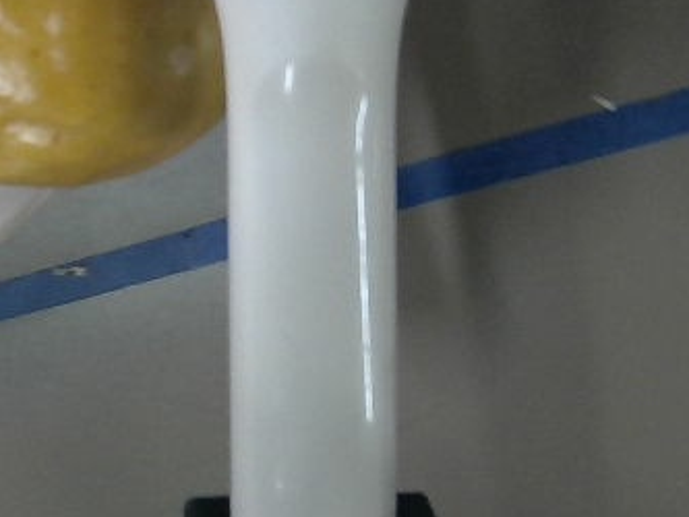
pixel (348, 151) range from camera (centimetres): 12.8
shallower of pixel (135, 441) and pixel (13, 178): pixel (13, 178)
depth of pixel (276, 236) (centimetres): 12.9
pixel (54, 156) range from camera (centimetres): 15.6
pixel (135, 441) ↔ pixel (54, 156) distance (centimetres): 10.7
